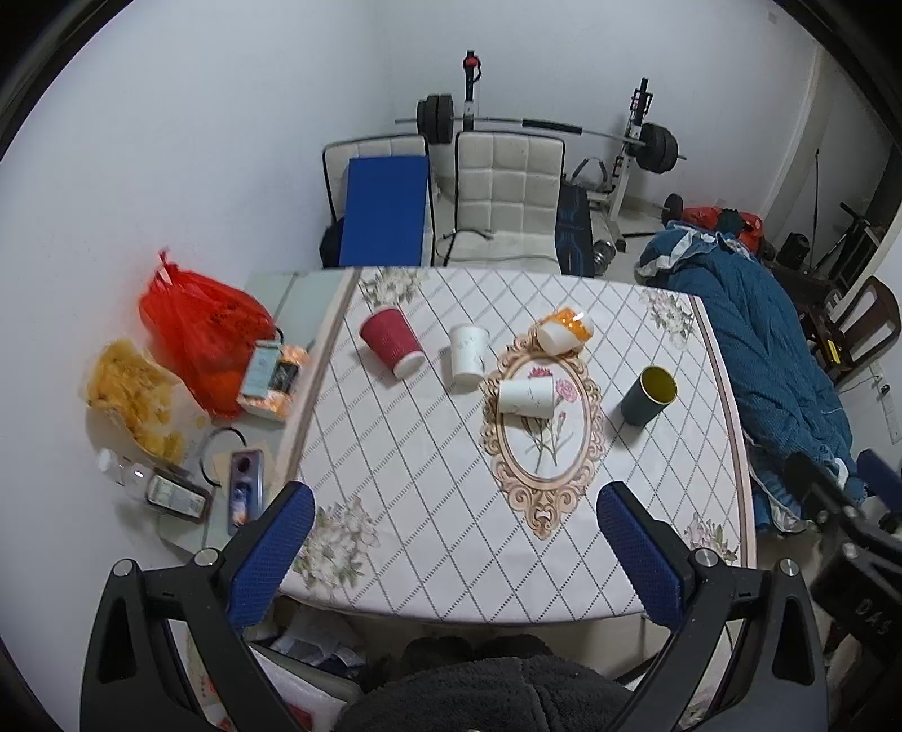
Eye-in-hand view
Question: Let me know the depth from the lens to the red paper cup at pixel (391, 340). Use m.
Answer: 0.594 meters

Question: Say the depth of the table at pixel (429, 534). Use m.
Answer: 0.492 meters

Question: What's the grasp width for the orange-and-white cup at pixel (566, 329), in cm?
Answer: 9.3 centimeters

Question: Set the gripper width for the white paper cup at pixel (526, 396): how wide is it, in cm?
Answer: 6.3 centimeters

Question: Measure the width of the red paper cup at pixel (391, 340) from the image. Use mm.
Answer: 78 millimeters

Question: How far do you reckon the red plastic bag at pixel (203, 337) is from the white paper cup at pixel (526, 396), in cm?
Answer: 58.5 centimeters

